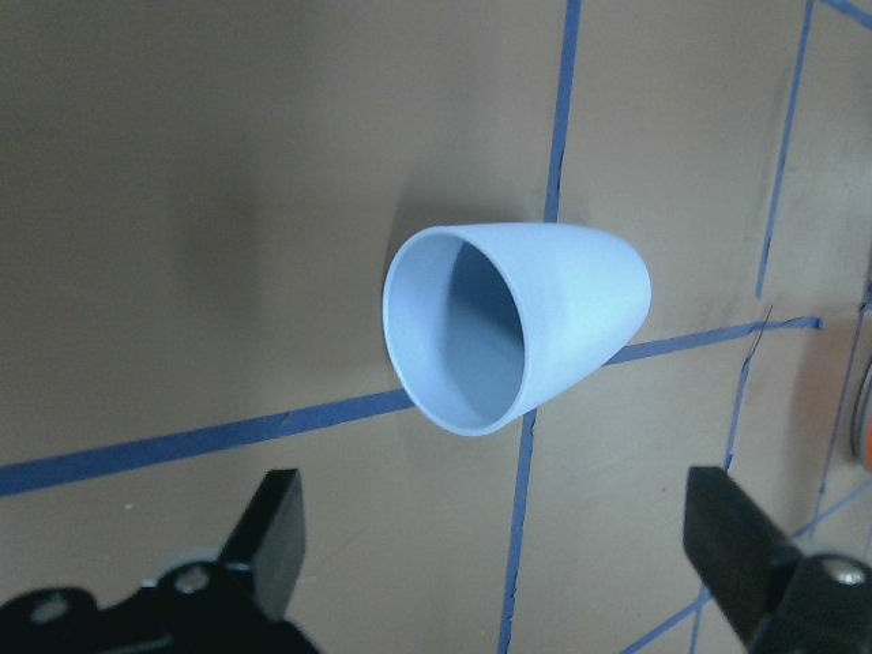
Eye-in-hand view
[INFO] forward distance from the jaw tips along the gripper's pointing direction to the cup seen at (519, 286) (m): 0.07
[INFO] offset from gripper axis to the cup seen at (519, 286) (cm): right 1, then up 4
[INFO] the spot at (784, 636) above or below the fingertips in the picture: below
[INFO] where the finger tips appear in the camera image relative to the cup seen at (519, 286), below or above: below
